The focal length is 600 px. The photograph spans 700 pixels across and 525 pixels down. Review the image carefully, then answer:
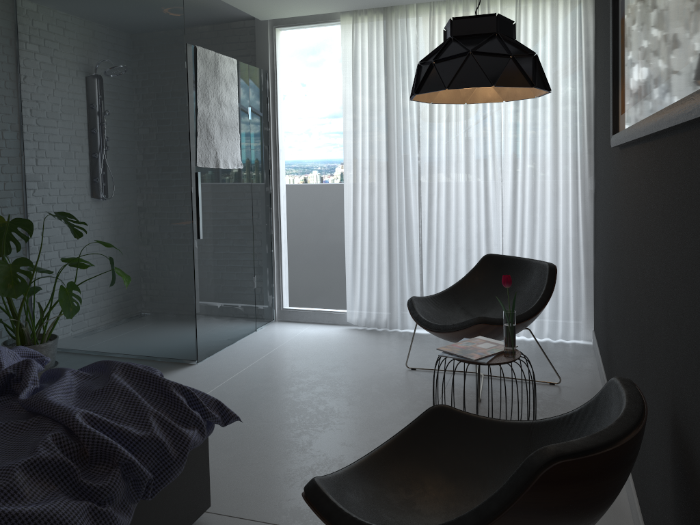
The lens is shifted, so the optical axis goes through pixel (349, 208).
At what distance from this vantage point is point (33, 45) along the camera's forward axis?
4267 mm

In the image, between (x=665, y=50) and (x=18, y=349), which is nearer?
(x=665, y=50)

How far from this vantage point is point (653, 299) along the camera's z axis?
5.77 feet

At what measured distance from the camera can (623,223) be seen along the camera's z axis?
252 cm

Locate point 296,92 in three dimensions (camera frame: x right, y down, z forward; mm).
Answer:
(-445, -962, 5010)

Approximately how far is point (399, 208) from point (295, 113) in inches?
47.6

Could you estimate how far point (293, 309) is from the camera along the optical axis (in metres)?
5.09

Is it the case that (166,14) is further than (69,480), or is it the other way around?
(166,14)

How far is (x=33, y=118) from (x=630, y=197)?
3.94 m

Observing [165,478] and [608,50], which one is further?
[608,50]

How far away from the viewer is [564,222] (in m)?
4.30

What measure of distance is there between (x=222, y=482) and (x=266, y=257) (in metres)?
2.63

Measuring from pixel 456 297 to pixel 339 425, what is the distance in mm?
1304

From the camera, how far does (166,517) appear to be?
1962mm

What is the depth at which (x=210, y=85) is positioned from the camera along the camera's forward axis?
413 centimetres

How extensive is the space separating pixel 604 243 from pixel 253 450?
2.18 metres

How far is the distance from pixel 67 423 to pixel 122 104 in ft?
9.47

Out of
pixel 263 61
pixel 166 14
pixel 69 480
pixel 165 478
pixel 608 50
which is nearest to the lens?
pixel 69 480

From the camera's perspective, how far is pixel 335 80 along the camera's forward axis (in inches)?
193

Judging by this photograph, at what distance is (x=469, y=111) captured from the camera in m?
4.44

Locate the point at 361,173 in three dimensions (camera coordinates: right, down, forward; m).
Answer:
(0.09, -0.28, 4.78)

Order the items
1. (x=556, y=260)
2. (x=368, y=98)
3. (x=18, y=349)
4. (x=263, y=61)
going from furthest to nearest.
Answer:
(x=263, y=61), (x=368, y=98), (x=556, y=260), (x=18, y=349)

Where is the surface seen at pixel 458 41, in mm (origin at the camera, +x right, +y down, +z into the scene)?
(442, -683, 2465)
